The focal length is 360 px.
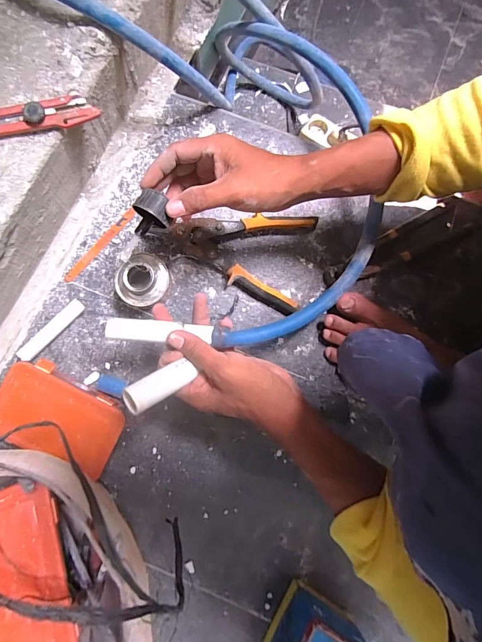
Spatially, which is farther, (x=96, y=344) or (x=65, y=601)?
(x=96, y=344)

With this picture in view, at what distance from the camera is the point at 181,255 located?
0.491 metres

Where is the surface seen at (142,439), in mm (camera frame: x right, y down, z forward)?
(-131, 142, 480)

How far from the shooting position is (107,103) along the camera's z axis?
1.342 ft

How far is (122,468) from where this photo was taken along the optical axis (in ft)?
1.554

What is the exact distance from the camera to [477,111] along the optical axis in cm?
31.7

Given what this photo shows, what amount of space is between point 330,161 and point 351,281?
0.525 ft

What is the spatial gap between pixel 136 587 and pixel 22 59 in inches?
20.69

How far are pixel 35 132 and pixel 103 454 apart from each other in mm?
360

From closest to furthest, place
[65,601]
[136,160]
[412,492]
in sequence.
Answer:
[412,492] → [65,601] → [136,160]

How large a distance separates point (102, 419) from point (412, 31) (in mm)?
1296

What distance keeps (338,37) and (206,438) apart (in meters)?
1.151

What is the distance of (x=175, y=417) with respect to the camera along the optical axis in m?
0.489

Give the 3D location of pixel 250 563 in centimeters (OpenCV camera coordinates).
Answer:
(0.2, 27.7, 49.3)

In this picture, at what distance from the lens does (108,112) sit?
0.423m

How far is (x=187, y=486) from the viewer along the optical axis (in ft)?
1.596

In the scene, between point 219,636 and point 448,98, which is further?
point 219,636

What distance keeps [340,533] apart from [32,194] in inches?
17.25

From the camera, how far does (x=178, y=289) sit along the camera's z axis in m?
0.492

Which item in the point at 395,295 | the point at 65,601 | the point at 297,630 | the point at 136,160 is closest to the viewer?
the point at 65,601

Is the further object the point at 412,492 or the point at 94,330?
the point at 94,330

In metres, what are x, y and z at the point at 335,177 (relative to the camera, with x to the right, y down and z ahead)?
(0.088, -0.143, 0.345)

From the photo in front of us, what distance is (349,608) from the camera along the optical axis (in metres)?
0.510
